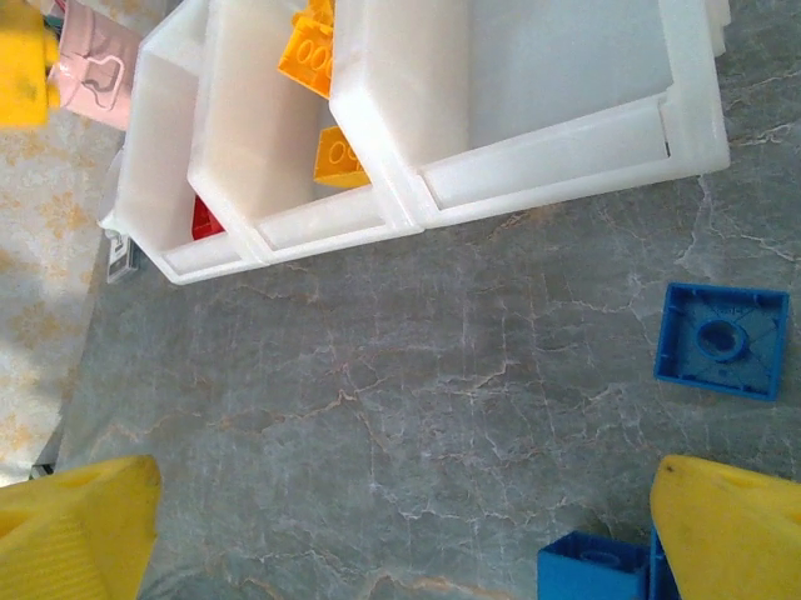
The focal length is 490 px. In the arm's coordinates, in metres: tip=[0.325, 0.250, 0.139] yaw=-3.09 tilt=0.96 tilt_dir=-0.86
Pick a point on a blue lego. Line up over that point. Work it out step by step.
Blue lego: at (721, 338)
Going straight down, the gripper lands at: (619, 451)
Offset right in the image ≈ 0.041 m
Offset up in the image ≈ 0.035 m
Image right, in the arm's axes = (cos(yaw), sin(yaw)) = (cos(-3.09), sin(-3.09)) = (-0.999, -0.052)
Image up, in the arm's axes = (-sin(yaw), cos(yaw)) = (0.052, -0.999)
Move = offset right × image right + offset up × image up = 0.041 × (-0.999, -0.052) + 0.035 × (0.052, -0.999) = (-0.039, -0.037) m
New position = tip + move = (0.325, 0.250) + (-0.039, -0.037) = (0.286, 0.213) m
Distance to move = √((-0.039)² + (-0.037)²) = 0.054 m
Already lined up (within 0.02 m)? 0.054 ≥ 0.02, so no
